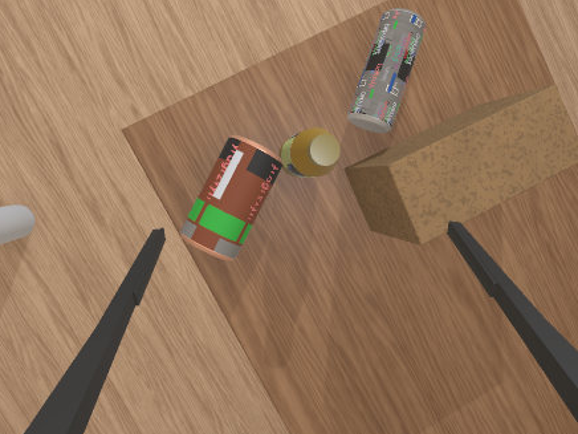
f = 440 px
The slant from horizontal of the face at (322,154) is 1°.
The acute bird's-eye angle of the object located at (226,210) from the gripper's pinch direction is 61°.
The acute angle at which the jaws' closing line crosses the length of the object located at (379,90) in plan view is 69°.
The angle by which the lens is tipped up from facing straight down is 13°.
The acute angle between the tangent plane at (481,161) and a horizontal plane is 0°.
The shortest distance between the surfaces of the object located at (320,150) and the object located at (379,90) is 1.7 inches.
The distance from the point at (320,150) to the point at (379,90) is 4.8 inches.
